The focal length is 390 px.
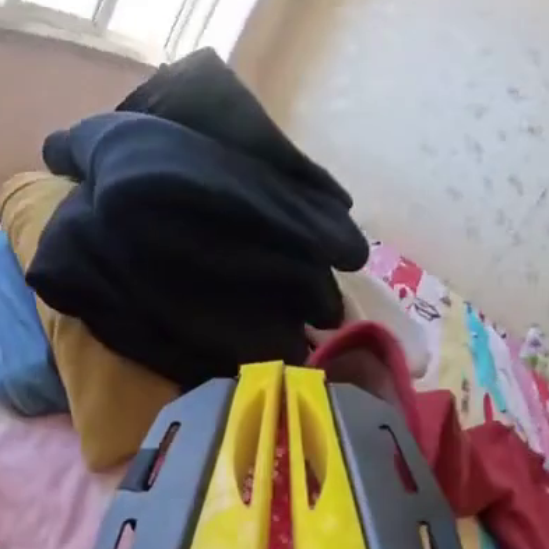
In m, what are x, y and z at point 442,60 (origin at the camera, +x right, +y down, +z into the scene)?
(0.789, -1.098, 1.755)

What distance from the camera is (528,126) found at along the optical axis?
163.2 centimetres

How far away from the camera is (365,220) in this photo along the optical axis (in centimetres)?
204.2

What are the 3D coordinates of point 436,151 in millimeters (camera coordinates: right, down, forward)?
(774, -634, 1843)

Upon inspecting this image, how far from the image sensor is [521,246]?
1.719 meters

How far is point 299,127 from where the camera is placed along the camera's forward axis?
2115 millimetres

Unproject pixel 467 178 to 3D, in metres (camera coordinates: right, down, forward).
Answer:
(0.915, -0.507, 1.796)

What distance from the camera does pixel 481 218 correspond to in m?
1.792

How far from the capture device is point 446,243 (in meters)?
1.881

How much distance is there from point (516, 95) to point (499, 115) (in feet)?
0.448

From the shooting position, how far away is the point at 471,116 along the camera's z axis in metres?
1.744

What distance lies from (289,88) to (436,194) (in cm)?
96.2

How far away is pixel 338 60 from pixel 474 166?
2.867 ft

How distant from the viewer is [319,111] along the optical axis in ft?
6.755

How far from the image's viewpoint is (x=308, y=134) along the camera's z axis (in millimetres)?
2104
